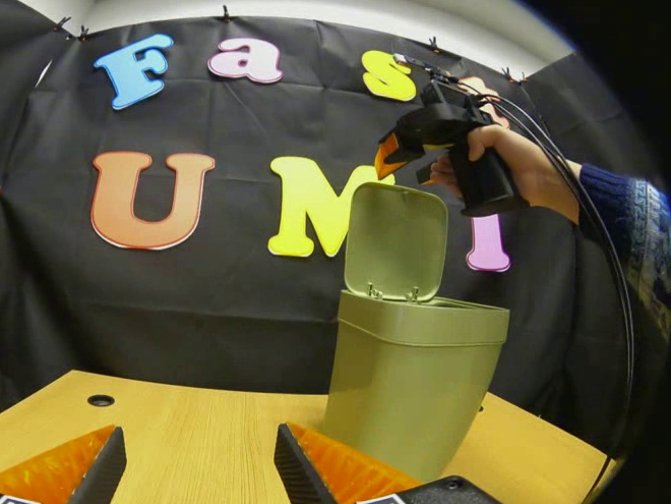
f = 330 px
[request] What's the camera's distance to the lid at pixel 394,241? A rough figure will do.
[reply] 51 centimetres
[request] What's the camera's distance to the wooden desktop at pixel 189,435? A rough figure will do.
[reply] 35 centimetres
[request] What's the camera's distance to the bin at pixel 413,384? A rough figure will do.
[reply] 30 centimetres
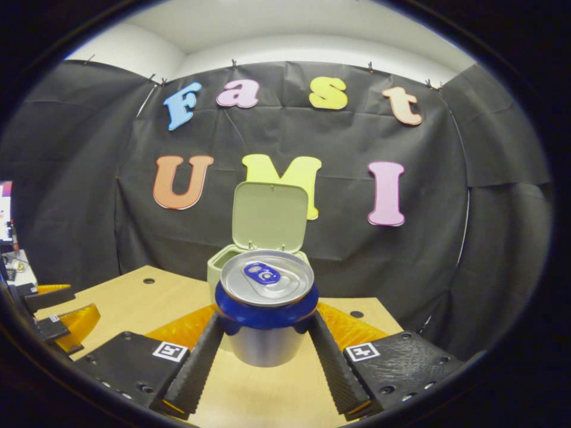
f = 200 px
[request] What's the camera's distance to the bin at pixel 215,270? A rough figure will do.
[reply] 31 centimetres
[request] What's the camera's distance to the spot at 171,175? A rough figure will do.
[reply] 79 centimetres
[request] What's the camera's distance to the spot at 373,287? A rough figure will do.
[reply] 74 centimetres
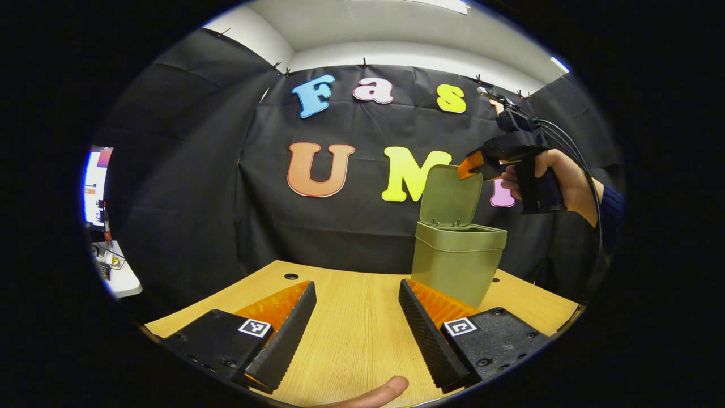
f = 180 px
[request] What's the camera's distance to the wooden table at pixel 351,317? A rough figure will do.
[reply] 34 centimetres
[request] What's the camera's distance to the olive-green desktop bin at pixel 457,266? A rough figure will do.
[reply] 29 centimetres
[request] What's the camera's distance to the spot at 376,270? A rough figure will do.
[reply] 75 centimetres
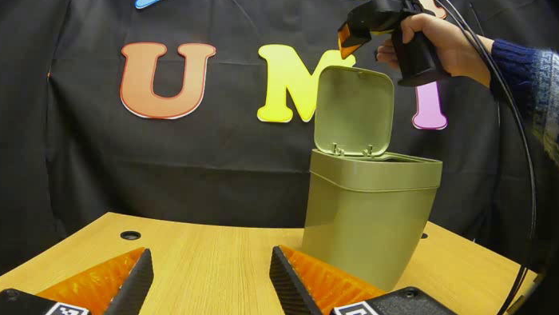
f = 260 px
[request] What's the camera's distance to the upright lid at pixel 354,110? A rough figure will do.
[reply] 50 centimetres
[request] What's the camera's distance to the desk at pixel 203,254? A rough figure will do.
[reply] 45 centimetres
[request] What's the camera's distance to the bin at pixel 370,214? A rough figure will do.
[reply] 32 centimetres
